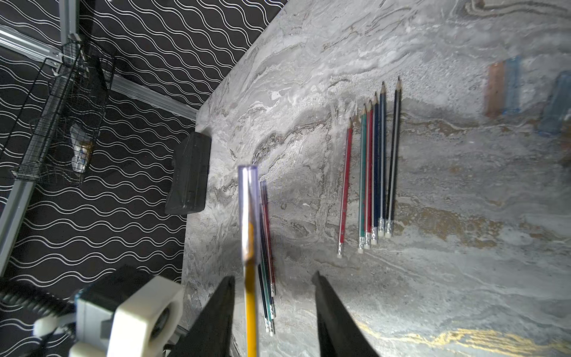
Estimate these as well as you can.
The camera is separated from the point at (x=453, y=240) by 18.9 cm.
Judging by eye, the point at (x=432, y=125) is 21.9 cm from the camera.
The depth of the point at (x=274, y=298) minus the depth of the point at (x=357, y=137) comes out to 5.3 cm.
